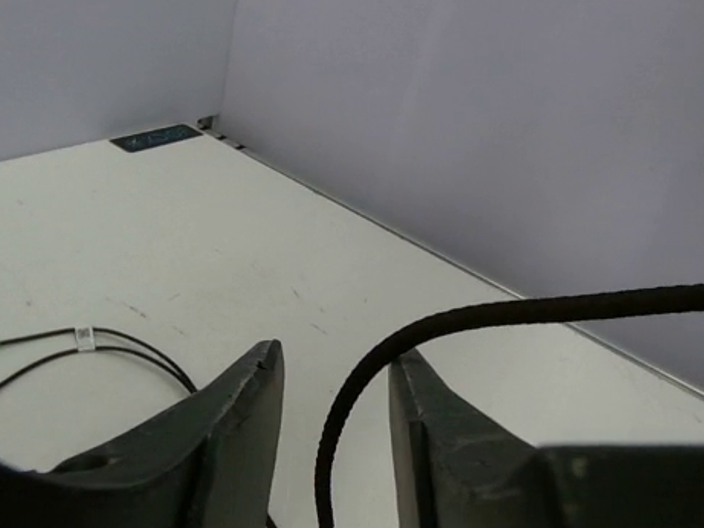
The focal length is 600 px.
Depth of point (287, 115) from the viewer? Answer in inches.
Roughly 28.3 in from the viewpoint.
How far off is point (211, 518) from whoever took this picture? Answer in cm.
I'd say 8.8 cm.
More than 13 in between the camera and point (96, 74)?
yes
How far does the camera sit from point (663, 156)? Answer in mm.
About 538 mm.
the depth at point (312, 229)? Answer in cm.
That's 58.6 cm.
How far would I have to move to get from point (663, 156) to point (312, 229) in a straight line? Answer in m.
0.328 m or so.
